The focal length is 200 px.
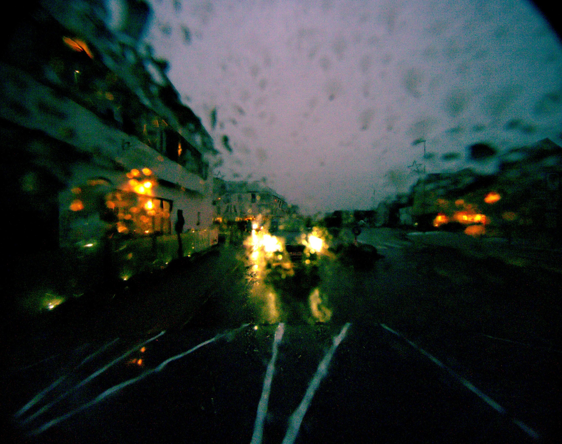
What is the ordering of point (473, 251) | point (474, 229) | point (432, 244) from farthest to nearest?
point (474, 229) > point (432, 244) > point (473, 251)

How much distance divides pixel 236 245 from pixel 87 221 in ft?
27.5

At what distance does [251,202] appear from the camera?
53194 mm

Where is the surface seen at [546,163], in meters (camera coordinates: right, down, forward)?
(35.47, -8.11, 26.48)

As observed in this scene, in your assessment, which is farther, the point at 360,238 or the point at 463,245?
the point at 463,245

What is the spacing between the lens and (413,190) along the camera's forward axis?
185 feet

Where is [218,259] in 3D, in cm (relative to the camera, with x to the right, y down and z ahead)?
(-282, 155, 867)

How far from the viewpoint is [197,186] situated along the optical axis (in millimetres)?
13570

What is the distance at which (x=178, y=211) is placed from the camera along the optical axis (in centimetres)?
1095

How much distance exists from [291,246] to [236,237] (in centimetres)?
1033

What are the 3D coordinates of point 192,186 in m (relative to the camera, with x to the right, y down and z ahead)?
(-5.78, -2.43, 12.73)

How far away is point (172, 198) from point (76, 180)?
5003 mm

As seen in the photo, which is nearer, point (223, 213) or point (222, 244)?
point (222, 244)

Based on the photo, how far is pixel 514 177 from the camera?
2718 centimetres

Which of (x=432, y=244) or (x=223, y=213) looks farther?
(x=223, y=213)

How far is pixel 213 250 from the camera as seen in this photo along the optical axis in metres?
9.63

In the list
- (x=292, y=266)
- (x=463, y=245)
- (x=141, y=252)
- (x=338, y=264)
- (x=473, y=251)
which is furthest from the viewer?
(x=463, y=245)

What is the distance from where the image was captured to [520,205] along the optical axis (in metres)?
27.1

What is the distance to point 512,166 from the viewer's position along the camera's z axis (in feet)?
88.8

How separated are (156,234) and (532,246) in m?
18.7

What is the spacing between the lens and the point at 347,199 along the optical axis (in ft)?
25.7

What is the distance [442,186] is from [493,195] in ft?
46.9

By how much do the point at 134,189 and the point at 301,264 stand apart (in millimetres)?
6852
